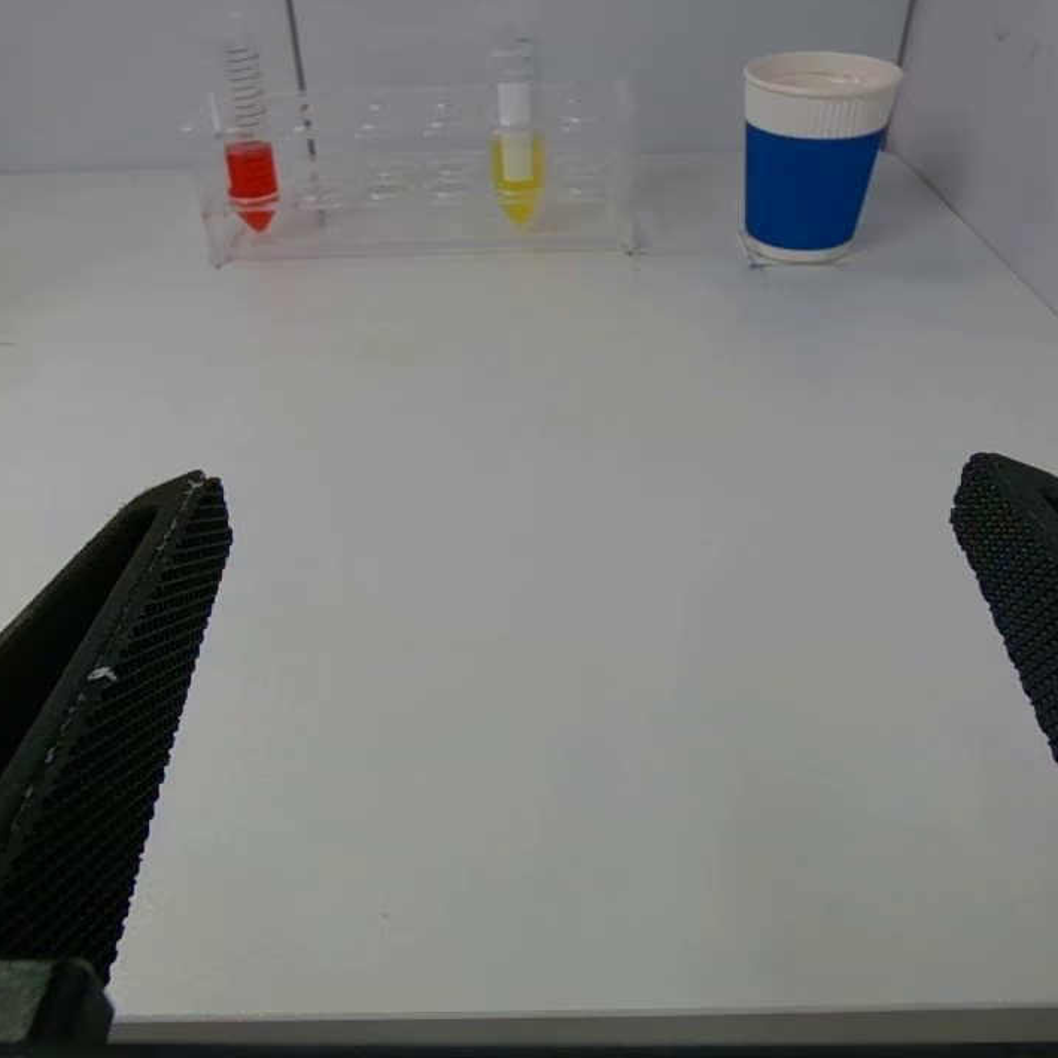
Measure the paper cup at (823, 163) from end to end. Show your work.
Real size ≈ 10.9 cm
Endpoints: (823, 52), (823, 260)
Size in the image = 260 - 52 = 208 px
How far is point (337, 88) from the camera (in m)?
0.65
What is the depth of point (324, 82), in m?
0.65
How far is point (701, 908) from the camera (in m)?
0.23
